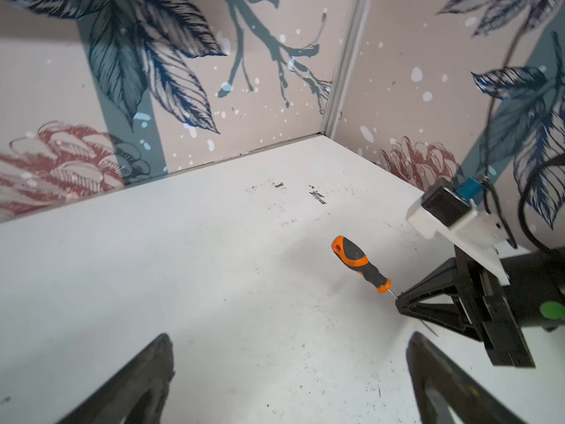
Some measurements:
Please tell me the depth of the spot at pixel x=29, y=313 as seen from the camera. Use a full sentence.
The estimated depth of the spot at pixel x=29, y=313 from the camera is 28.1 cm.
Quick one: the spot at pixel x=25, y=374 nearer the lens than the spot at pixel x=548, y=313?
nope
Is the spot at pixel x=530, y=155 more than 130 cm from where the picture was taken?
nope
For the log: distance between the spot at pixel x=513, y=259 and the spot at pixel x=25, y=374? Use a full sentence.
The segment joining the spot at pixel x=513, y=259 and the spot at pixel x=25, y=374 has a length of 47.3 cm.
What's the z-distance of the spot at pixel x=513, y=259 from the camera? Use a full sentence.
The depth of the spot at pixel x=513, y=259 is 21.2 cm.
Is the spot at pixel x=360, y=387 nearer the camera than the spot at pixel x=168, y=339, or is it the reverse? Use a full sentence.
Between the spot at pixel x=168, y=339 and the spot at pixel x=360, y=387, the nearer to the camera turns out to be the spot at pixel x=168, y=339.
